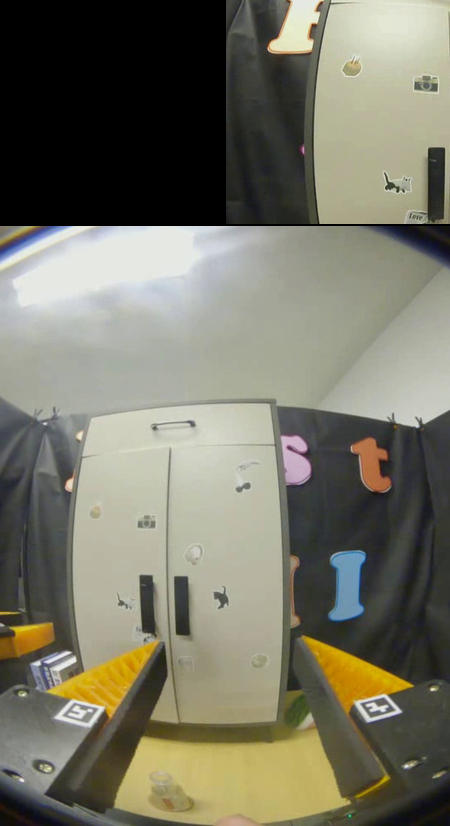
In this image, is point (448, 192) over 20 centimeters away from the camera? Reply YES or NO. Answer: YES
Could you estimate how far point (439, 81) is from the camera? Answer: 41.5 centimeters
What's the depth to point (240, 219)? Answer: 69.7 centimeters
